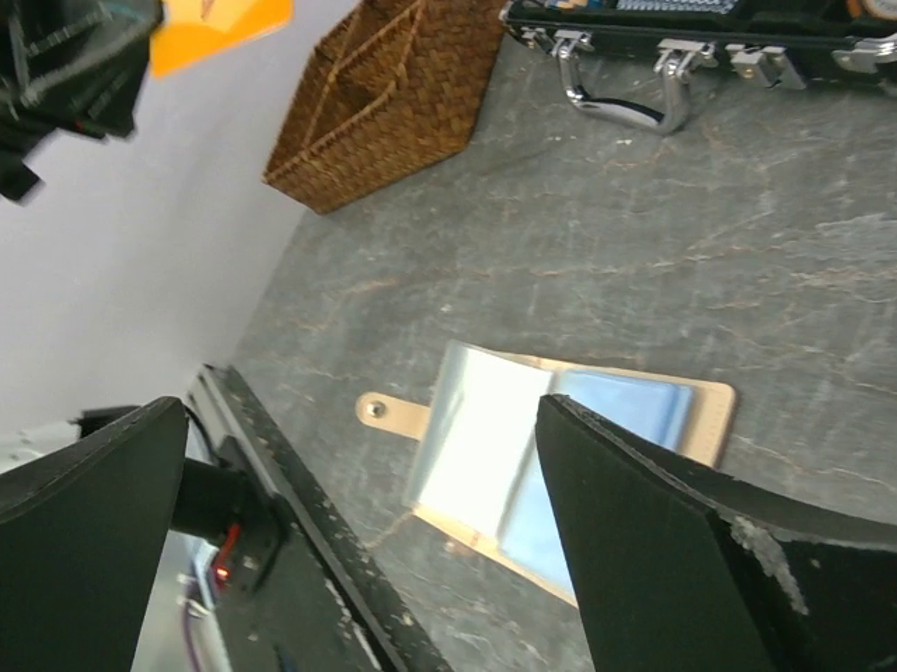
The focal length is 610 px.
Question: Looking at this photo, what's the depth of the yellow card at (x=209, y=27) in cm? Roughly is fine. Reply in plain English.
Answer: Looking through the camera, the yellow card at (x=209, y=27) is about 26 cm away.

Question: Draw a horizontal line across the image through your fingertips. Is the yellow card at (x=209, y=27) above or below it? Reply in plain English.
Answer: In the image, the yellow card at (x=209, y=27) is above the fingertips.

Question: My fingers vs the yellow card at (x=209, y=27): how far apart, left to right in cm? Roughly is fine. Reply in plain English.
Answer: In the left-right direction, the yellow card at (x=209, y=27) is displaced from the claw by 7 cm to the left.

